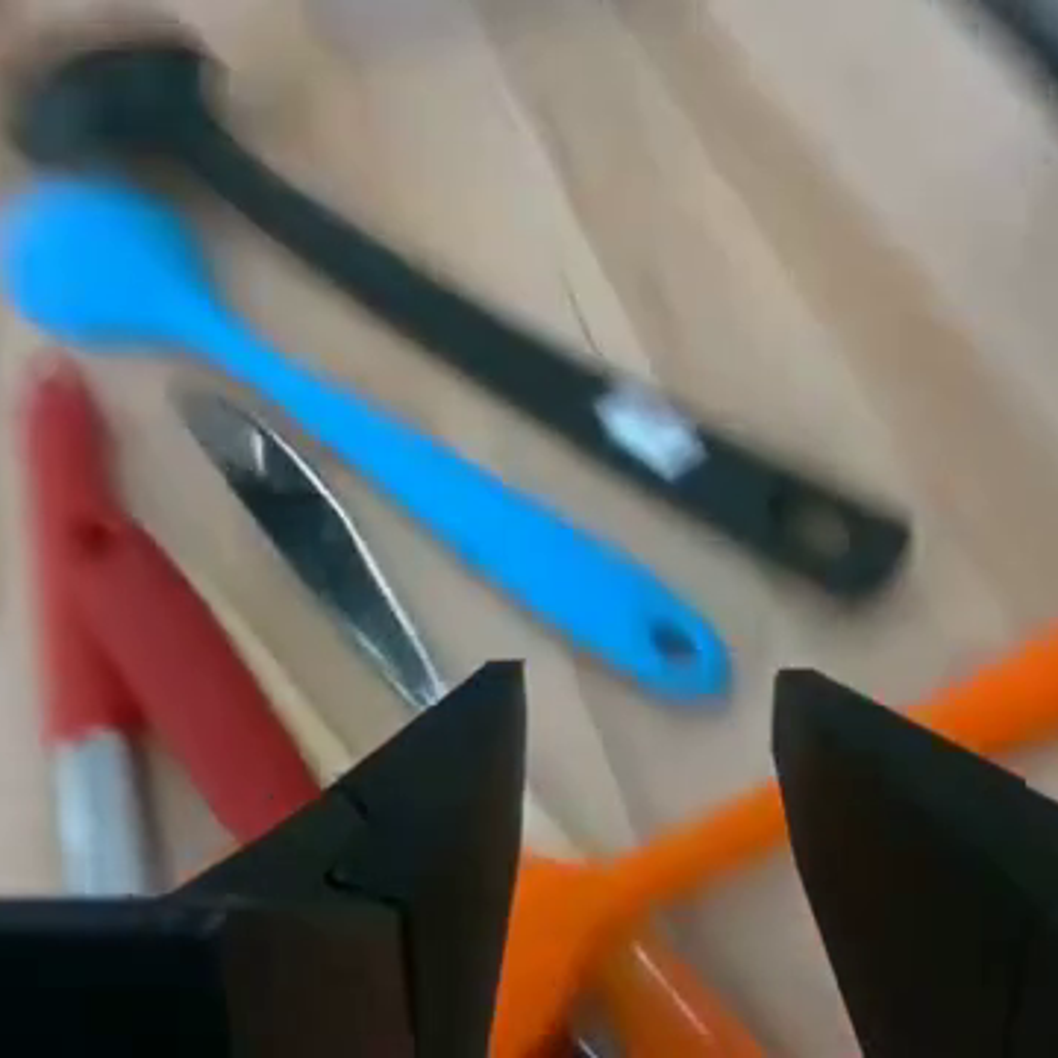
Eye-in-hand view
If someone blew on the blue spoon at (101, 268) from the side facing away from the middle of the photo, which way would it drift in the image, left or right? Right.
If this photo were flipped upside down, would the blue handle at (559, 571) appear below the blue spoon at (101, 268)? No.
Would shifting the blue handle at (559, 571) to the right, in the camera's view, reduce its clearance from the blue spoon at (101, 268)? No.
